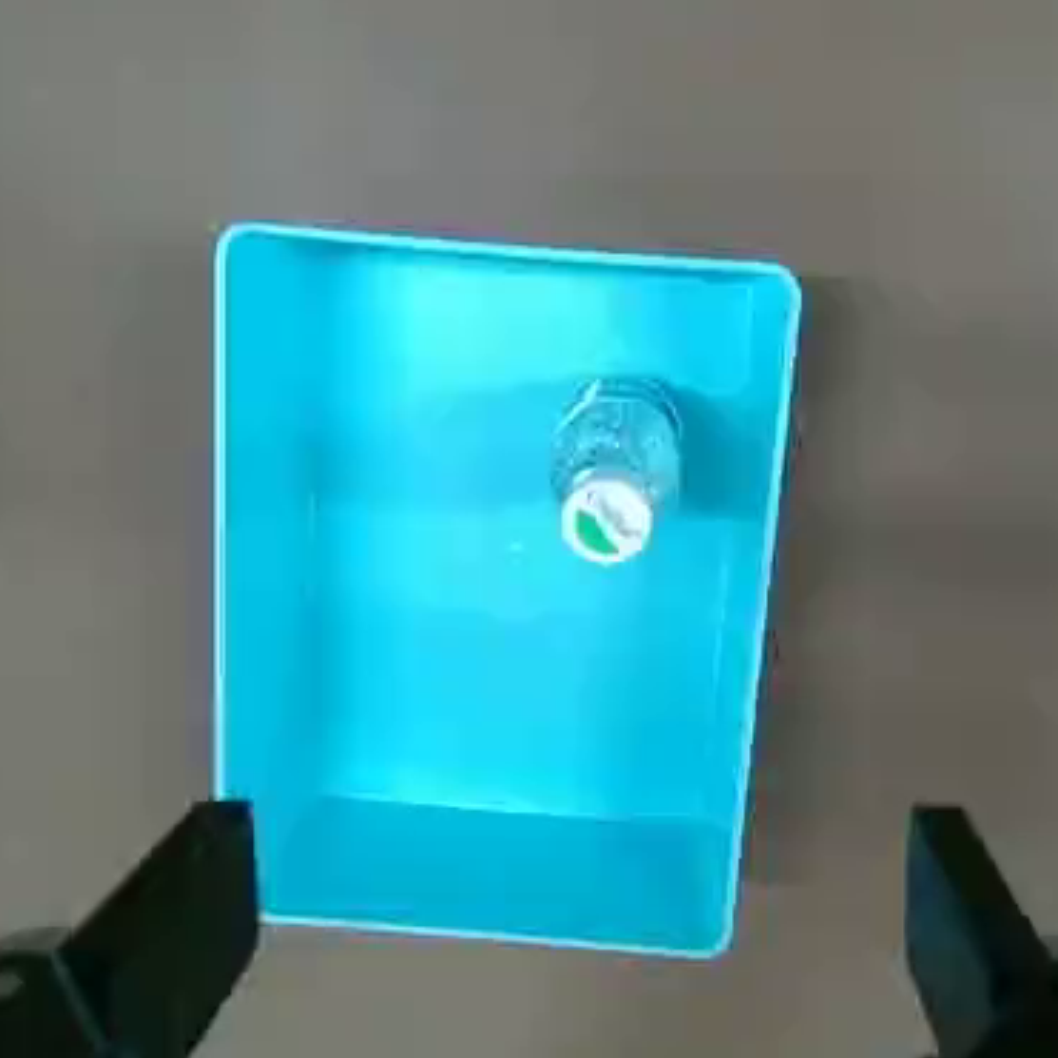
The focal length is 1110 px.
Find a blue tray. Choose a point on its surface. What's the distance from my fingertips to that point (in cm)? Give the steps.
Where the fingertips would meet: at (588, 822), depth ≈ 15.6 cm
Blue tray: at (486, 731), depth ≈ 59.8 cm
Forward = object depth - fingertip depth = 59.8 - 15.6 = 44.2 cm
Right of the fingertips ≈ -7.8 cm
Down from the fingertips ≈ 9.4 cm
Distance = √(forward² + right² + down²) = √(44.2² + (-7.8)² + 9.4²) = 45.9 cm
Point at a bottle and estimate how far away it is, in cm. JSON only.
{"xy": [620, 432], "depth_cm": 45.6}
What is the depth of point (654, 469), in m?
0.450
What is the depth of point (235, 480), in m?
0.482
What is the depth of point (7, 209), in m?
0.547
